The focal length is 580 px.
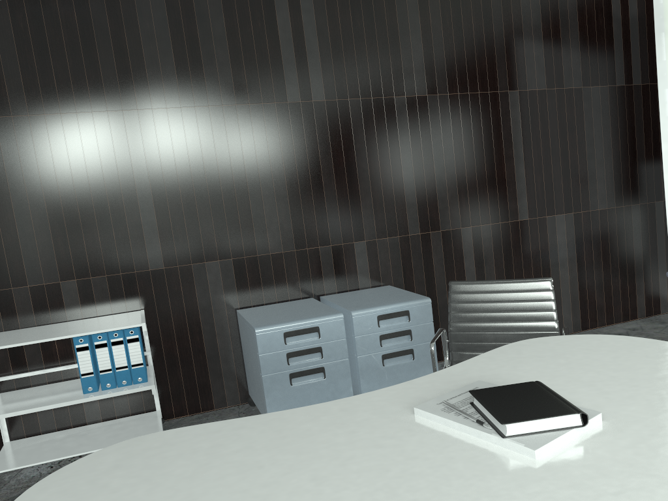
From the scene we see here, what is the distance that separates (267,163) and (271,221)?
342 mm

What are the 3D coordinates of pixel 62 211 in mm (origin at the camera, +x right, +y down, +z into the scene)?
(-1435, -206, 3063)

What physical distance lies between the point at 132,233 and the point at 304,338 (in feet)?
3.68

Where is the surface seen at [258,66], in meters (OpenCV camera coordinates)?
(-0.44, -1.07, 3.36)

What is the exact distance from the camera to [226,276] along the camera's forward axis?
3.37 metres

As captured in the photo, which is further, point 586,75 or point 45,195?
point 586,75

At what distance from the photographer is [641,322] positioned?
14.3ft

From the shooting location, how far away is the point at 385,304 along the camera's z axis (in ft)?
10.2

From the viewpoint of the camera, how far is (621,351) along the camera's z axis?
4.91ft

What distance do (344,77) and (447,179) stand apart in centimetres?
94

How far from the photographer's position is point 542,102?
4001mm

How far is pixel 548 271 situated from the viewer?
4.12 meters

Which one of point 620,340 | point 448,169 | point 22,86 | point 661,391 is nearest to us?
point 661,391

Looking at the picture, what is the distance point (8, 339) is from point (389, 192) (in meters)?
2.26

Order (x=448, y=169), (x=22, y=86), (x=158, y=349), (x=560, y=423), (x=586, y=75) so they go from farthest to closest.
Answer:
1. (x=586, y=75)
2. (x=448, y=169)
3. (x=158, y=349)
4. (x=22, y=86)
5. (x=560, y=423)

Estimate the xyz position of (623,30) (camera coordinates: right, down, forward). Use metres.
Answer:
(2.10, -1.59, 4.20)

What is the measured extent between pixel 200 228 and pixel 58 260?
76 centimetres

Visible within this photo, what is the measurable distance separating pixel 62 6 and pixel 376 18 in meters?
1.78

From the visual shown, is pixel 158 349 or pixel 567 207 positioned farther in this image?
pixel 567 207

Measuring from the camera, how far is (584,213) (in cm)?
418

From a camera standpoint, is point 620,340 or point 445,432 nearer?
point 445,432

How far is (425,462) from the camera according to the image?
103 cm

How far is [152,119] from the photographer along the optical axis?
10.4ft
